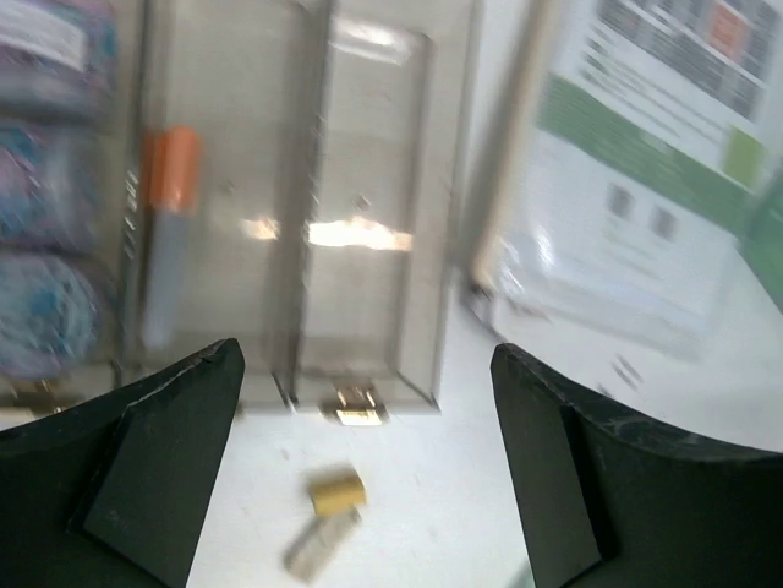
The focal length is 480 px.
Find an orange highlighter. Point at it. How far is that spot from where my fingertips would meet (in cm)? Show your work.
Where the fingertips would meet: pixel (365, 353), depth ≈ 14.9 cm
Orange highlighter: pixel (178, 150), depth ≈ 25.3 cm
Ahead = object depth − fingertip depth = 25.3 − 14.9 = 10.4 cm
Right of the fingertips ≈ -10.3 cm
Down from the fingertips ≈ -9.6 cm
Straight-line distance = √(ahead² + right² + down²) = √(10.4² + (-10.3)² + (-9.6)²) = 17.5 cm
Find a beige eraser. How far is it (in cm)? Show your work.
Pixel: (335, 495)
Edges: (312, 502), (364, 487)
Span in the image = √((364 − 312)² + (502 − 487)²) = 54 px
Actual span ≈ 3.3 cm
Depth = focal length × actual span / span in the image = 480 × 3.3 / 54 = 29.3 cm
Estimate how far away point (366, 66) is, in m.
0.30
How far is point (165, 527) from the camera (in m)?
0.10
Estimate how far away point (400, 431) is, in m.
0.33
